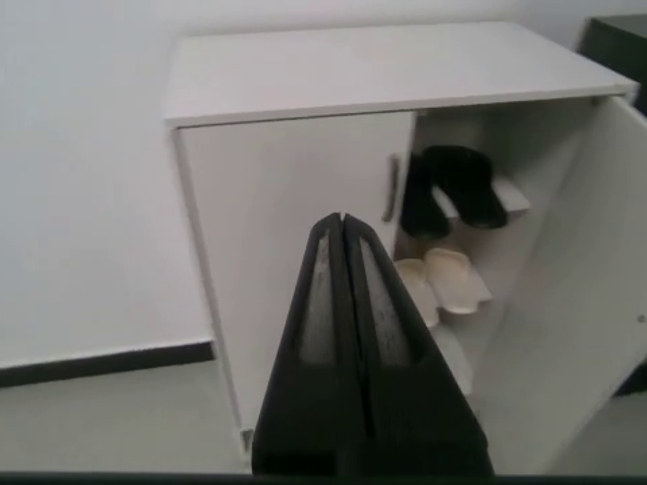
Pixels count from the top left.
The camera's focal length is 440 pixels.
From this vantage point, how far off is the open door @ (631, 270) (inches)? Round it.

Roughly 22 inches.

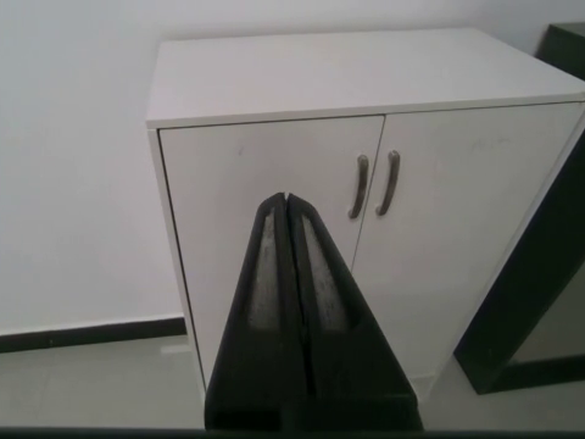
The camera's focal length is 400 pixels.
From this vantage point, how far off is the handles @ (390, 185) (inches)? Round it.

Roughly 21 inches.

